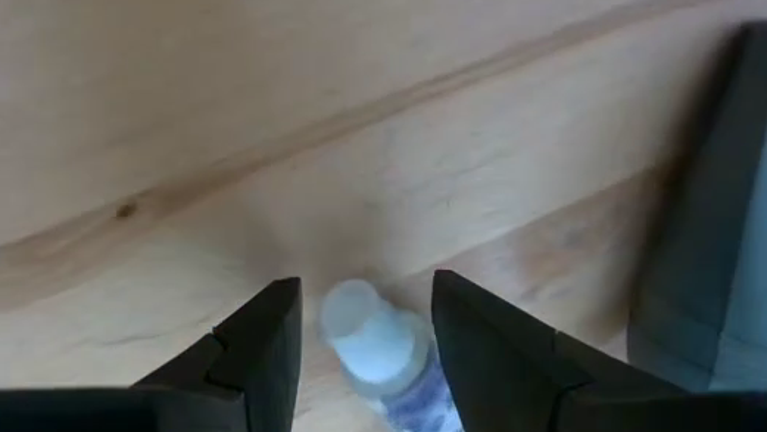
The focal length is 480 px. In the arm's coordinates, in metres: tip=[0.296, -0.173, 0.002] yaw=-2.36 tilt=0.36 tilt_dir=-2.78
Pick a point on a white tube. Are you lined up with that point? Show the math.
White tube: at (377, 354)
Where the gripper would land: (348, 263)
Gap right in the picture ≈ 0.001 m
Gap up in the picture ≈ -0.016 m
Picture right, in the arm's axes = (cos(yaw), sin(yaw)) = (cos(-2.36), sin(-2.36)) = (-0.710, -0.704)
Picture up, in the arm's axes = (-sin(yaw), cos(yaw)) = (0.704, -0.710)
Move = gap right · picture right + gap up · picture up = 0.001 · (-0.710, -0.704) + (-0.016) · (0.704, -0.710) = (-0.012, 0.011) m
New position = tip + move = (0.296, -0.173) + (-0.012, 0.011) = (0.284, -0.162) m
Distance to move = √((-0.012)² + 0.011²) = 0.016 m
Lined up (within 0.02 m)? 0.016 < 0.02, so yes
